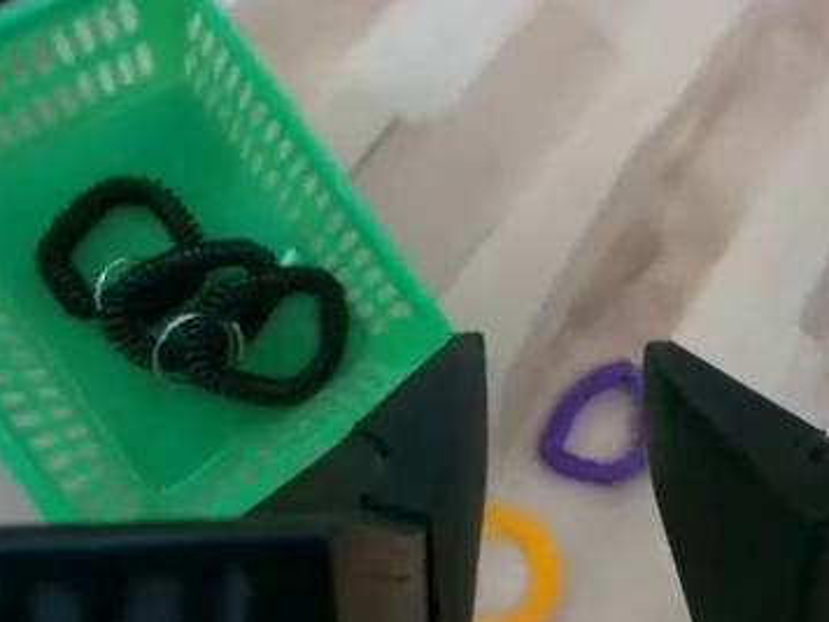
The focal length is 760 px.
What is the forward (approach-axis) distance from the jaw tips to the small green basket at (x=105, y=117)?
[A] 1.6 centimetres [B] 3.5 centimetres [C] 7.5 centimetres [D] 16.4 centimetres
[D]
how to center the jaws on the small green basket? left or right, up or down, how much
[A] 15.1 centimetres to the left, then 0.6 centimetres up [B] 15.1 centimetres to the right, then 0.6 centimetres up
[A]
